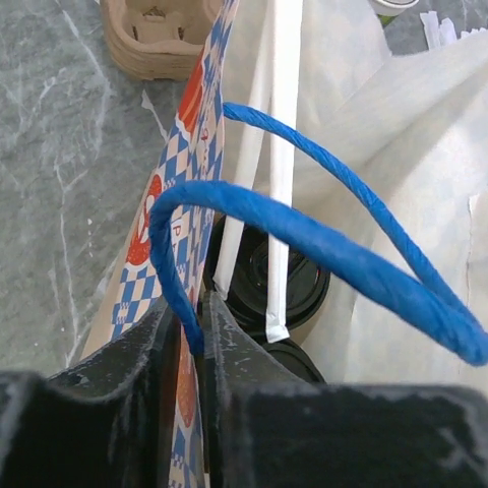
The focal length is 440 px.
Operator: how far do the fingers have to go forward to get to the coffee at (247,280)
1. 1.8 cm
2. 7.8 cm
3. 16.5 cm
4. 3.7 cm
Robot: 2
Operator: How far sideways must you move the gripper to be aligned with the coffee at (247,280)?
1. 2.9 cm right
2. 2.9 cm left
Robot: 1
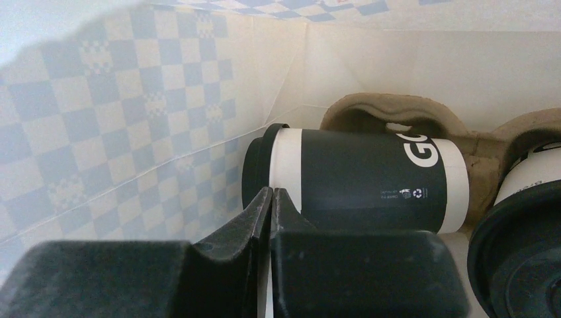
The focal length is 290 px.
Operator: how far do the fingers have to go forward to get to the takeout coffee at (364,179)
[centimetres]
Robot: 1.5 cm
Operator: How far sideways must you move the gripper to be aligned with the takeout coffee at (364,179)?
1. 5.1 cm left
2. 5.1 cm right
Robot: 2
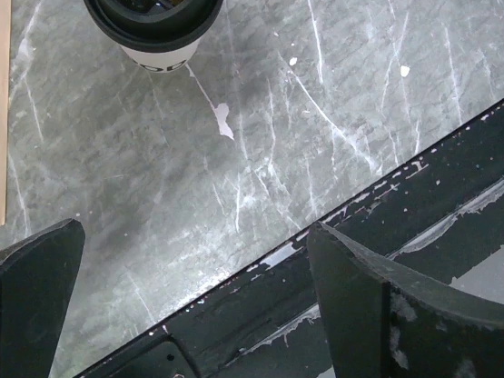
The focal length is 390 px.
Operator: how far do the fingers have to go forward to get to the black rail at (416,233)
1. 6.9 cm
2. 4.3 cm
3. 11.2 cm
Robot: 3
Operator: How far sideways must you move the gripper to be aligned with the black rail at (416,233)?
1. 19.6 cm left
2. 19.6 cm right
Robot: 2
